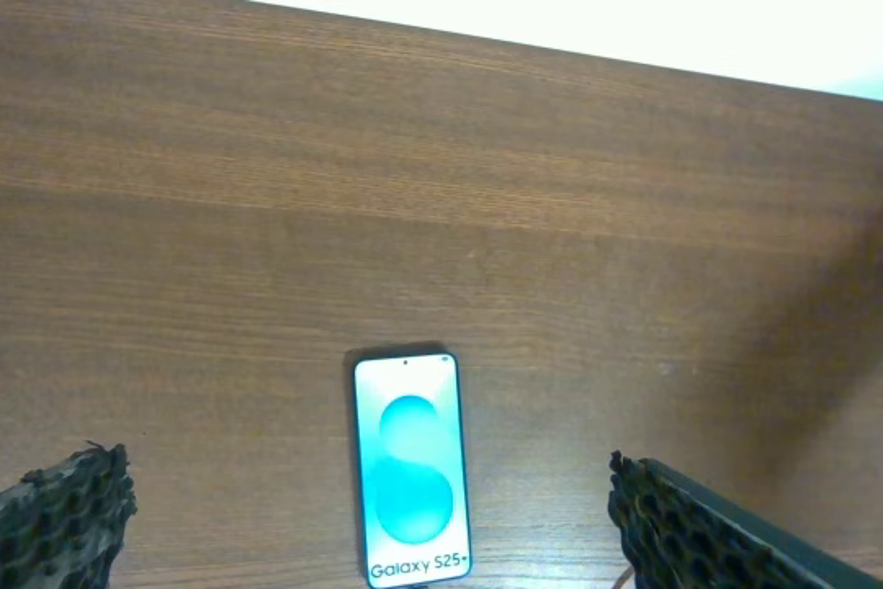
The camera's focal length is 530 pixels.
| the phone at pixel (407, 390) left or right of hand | Right. |
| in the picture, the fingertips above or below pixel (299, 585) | Above. |
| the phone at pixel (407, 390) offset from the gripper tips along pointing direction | 23 centimeters. |
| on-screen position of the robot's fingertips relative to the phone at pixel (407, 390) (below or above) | Below. |
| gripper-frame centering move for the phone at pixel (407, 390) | Right 2 centimeters, down 15 centimeters. |
